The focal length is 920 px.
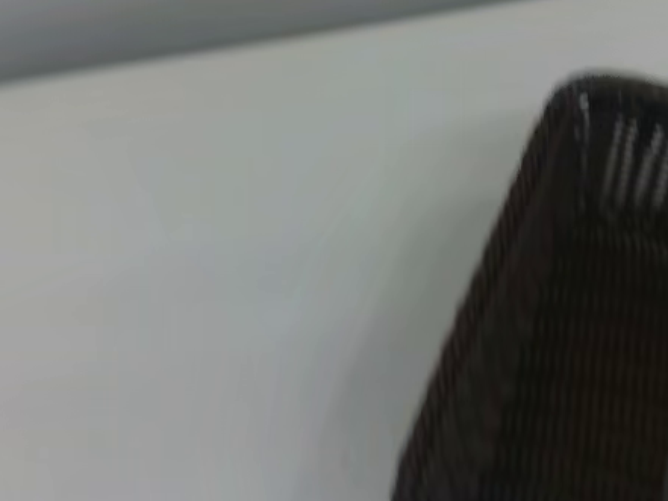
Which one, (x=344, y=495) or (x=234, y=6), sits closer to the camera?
(x=344, y=495)

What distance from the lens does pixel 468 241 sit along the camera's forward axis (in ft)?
1.94

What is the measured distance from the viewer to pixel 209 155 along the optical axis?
2.110 feet

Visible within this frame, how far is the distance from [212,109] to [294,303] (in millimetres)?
173

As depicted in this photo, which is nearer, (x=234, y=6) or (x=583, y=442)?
(x=583, y=442)

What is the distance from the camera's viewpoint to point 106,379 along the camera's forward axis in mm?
556

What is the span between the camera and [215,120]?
660mm

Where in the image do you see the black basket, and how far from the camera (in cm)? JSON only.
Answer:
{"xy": [606, 365], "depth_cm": 52.8}

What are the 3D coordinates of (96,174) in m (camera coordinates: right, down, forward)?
(-0.160, -0.051, 0.639)

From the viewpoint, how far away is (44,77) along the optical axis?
691mm

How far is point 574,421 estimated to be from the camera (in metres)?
0.51

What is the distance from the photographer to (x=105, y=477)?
20.59 inches

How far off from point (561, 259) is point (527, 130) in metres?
0.11

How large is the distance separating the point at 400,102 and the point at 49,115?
0.814ft

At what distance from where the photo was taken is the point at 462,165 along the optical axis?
0.62m

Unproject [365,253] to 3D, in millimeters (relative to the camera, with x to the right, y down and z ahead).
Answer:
(20, 2, 591)

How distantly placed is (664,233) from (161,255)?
31.9 cm
